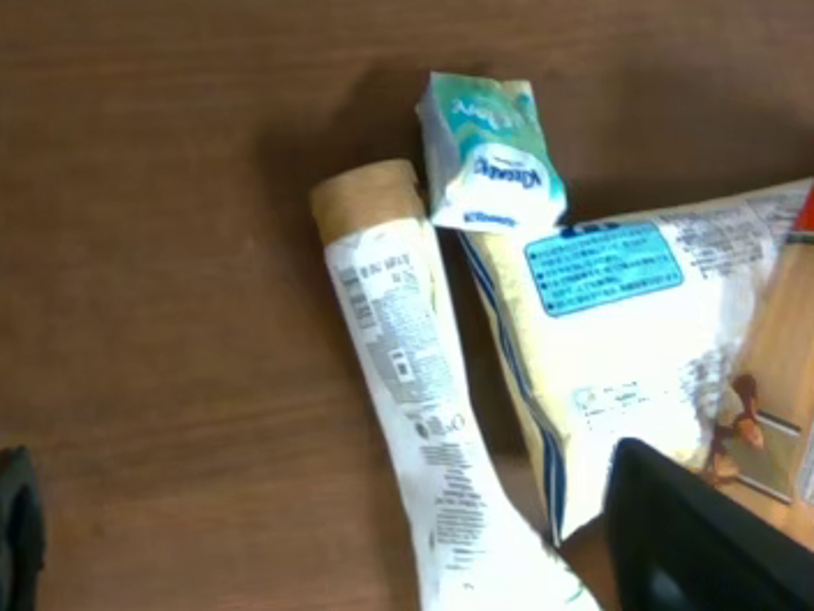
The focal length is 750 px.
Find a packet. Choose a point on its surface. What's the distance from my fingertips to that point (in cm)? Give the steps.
Where the fingertips would meet: at (321, 485), depth ≈ 9.5 cm
Packet: at (498, 193), depth ≈ 31.6 cm
Forward = object depth - fingertip depth = 31.6 - 9.5 = 22.1 cm
Right of the fingertips ≈ 7.2 cm
Down from the fingertips ≈ -4.5 cm
Straight-line distance = sqrt(forward^2 + right^2 + down^2) = sqrt(22.1^2 + 7.2^2 + (-4.5)^2) = 23.7 cm
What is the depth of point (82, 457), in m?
0.334
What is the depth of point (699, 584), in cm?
7.2
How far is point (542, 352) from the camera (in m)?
0.310
